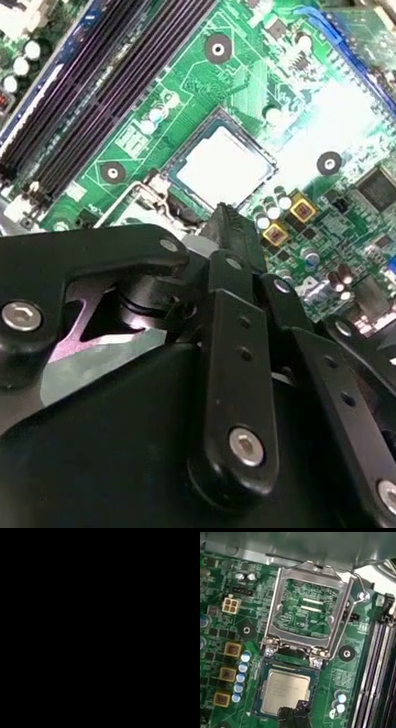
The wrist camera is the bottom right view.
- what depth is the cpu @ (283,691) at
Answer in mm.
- 225 millimetres.
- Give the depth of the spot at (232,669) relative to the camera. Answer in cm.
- 21.9 centimetres.
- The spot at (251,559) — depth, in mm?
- 226 millimetres.
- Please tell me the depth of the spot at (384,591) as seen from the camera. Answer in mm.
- 238 millimetres.
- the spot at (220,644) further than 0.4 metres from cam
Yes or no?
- No.
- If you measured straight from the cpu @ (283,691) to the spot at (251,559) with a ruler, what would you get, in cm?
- 9.8 centimetres.
